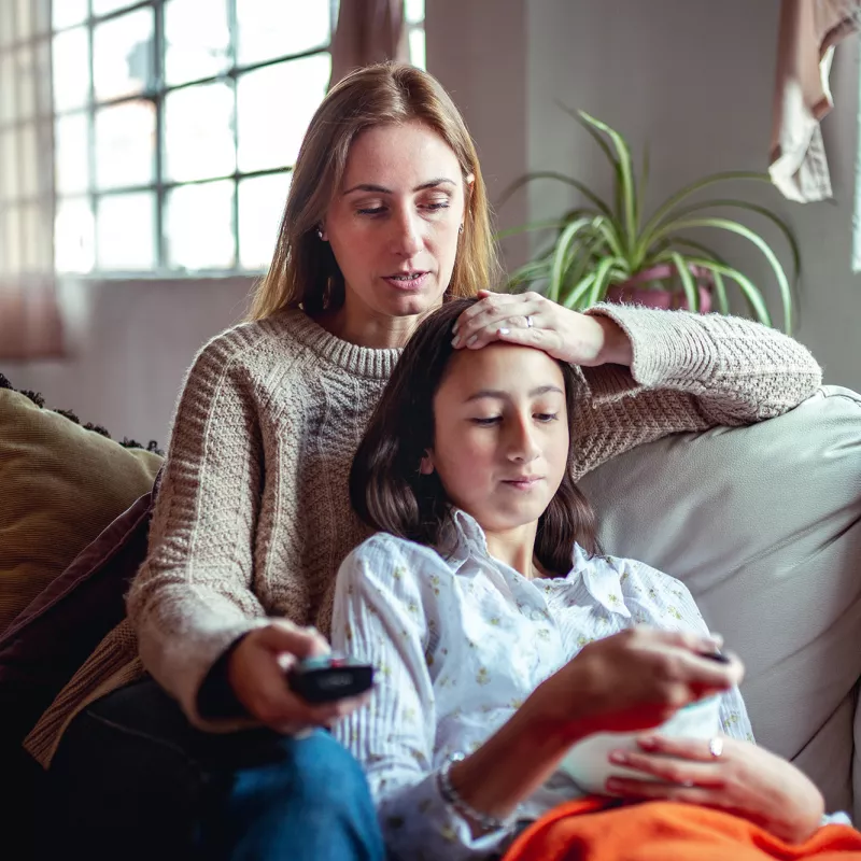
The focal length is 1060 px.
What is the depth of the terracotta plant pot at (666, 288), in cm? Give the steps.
Endpoints: (609, 286), (712, 296)
Real span ≈ 22.6 cm
Span in pixels = sqrt((712 - 609)^2 + (296 - 286)^2) = 103 px
Depth = focal length * real span / span in pixels = 1060 * 22.6 / 103 = 232.6 cm
